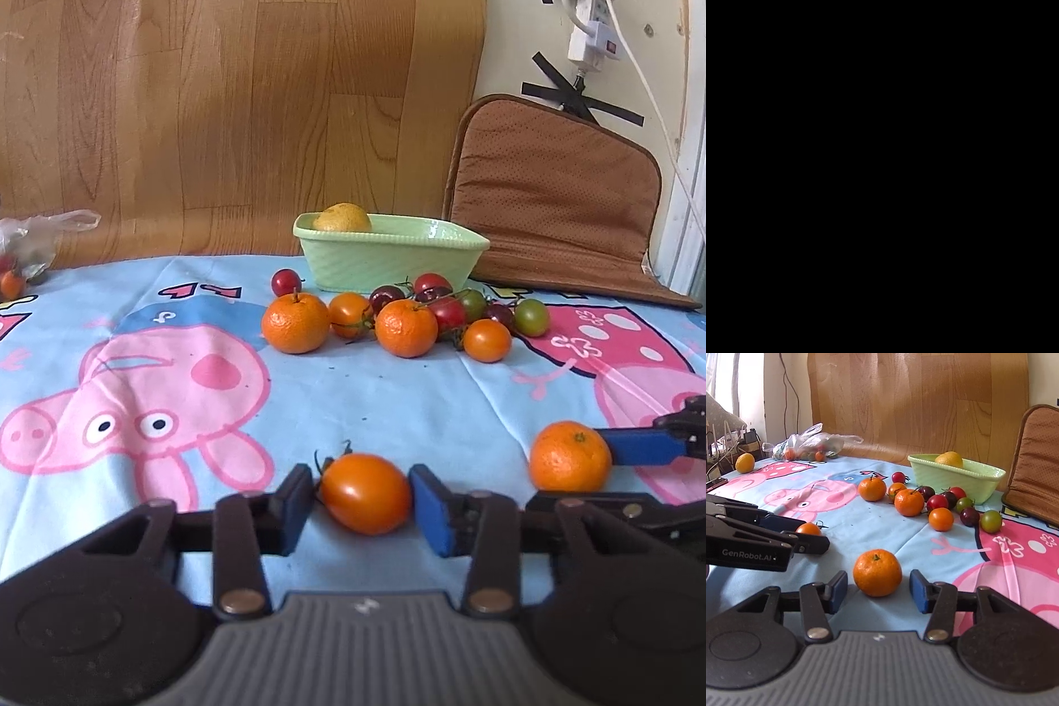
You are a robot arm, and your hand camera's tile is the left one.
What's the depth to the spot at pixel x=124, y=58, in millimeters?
362 mm.
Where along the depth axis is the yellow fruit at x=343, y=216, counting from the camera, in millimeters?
417 mm.
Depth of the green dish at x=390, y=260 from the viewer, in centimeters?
34.4 cm.
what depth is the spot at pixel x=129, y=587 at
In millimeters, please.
55 mm.
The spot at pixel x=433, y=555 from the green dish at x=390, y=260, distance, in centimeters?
25.4 cm.
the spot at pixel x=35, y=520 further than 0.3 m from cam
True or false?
False.
